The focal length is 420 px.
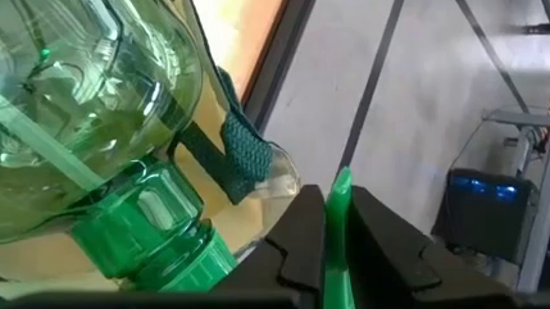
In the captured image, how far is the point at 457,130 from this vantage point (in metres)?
2.556

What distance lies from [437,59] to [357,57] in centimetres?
73.8

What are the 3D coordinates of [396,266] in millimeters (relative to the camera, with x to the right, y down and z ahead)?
(20, 18, 66)

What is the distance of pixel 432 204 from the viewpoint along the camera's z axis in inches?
97.60

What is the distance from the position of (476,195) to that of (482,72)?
0.874 meters

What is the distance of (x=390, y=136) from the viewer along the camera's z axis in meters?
2.052

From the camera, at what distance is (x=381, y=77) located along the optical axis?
1.926m

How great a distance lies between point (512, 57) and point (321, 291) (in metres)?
3.533

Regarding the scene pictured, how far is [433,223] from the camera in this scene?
2529 mm

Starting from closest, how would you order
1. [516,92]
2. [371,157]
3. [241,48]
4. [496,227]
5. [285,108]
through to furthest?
[241,48] → [285,108] → [371,157] → [496,227] → [516,92]

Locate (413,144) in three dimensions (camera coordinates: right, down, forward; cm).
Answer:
(75.4, -5.6, 222.1)

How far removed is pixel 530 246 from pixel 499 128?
3.407ft

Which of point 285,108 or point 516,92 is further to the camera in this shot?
point 516,92

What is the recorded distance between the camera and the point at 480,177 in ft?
7.985

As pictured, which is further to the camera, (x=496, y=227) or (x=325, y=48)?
(x=496, y=227)

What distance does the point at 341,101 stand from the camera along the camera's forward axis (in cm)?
176.4

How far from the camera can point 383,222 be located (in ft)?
0.272
